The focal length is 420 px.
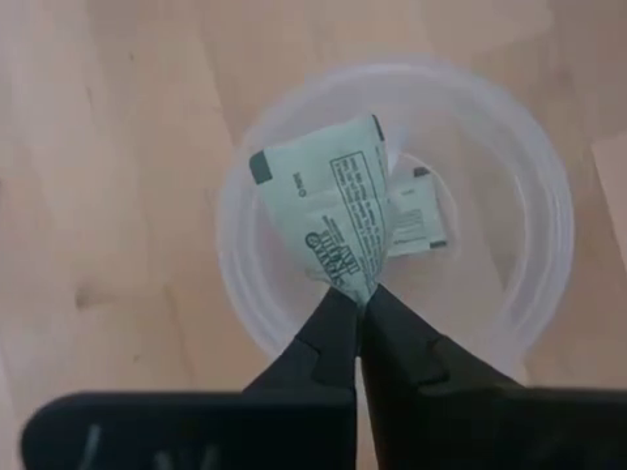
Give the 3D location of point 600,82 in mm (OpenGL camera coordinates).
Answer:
(114, 61, -170)

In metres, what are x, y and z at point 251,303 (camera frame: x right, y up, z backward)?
(-0.020, -0.022, -0.134)

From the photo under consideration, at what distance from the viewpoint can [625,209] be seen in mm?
171

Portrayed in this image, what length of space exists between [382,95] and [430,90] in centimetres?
1.5

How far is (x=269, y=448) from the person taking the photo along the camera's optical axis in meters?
0.04

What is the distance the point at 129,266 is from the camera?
19.1cm

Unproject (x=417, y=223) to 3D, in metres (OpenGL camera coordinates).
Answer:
(0.042, 0.005, -0.174)

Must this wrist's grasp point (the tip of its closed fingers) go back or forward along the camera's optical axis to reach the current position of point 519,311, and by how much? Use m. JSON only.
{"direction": "forward", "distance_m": 0.018}

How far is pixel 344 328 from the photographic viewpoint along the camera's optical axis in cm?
7.4

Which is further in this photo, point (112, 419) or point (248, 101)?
point (248, 101)

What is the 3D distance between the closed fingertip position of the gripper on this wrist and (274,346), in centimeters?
3.5

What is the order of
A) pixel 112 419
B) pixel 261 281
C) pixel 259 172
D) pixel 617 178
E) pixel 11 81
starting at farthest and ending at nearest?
pixel 11 81
pixel 617 178
pixel 261 281
pixel 259 172
pixel 112 419

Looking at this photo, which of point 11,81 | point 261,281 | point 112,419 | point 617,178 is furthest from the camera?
point 11,81

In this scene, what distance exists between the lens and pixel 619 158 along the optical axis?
0.559ft

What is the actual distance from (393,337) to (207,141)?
0.14m

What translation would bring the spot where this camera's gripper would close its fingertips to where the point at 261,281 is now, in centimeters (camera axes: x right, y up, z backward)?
(-2.5, 0.3, -3.2)

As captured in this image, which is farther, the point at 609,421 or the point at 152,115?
the point at 152,115

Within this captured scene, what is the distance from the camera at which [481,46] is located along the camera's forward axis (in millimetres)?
173

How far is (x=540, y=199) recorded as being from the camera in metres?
0.12

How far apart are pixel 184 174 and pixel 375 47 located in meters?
0.10

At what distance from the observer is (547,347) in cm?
17.6

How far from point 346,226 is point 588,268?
0.432 ft

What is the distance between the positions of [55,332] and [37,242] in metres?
0.04

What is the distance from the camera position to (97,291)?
7.61 inches

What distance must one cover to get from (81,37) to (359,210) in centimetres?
17.1

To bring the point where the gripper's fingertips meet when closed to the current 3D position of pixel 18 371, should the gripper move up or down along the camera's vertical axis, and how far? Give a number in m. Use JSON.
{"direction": "down", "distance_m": 0.047}

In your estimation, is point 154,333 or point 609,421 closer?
point 609,421
